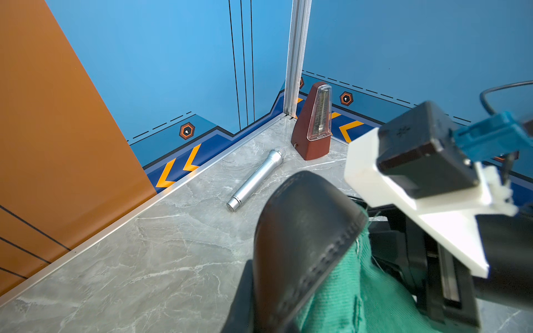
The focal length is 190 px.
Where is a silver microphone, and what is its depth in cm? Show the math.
Pixel: (257, 181)
Edges: (231, 210), (284, 147)
Size in pixels = sqrt((284 - 231)^2 + (210 - 147)^2) = 82 px
Actual size ≈ 23.6 cm
Depth = focal length * actual size / size in pixels = 190 * 23.6 / 82 = 54.7 cm
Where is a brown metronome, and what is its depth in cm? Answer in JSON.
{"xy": [312, 124], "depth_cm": 53.7}
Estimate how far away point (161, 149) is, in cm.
47.6
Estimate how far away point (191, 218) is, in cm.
45.1
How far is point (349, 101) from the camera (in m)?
0.645
